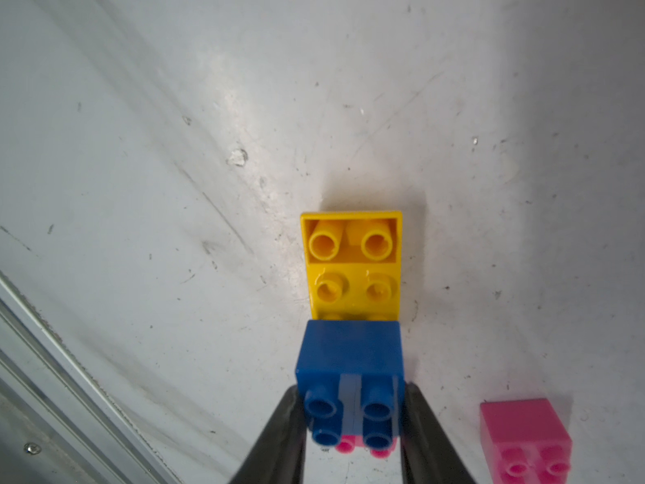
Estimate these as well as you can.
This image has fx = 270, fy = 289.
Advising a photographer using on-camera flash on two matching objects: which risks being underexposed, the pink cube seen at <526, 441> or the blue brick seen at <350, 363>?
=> The pink cube.
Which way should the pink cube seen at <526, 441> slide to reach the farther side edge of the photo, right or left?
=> Left.
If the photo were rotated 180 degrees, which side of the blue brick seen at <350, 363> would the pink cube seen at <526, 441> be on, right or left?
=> Left.
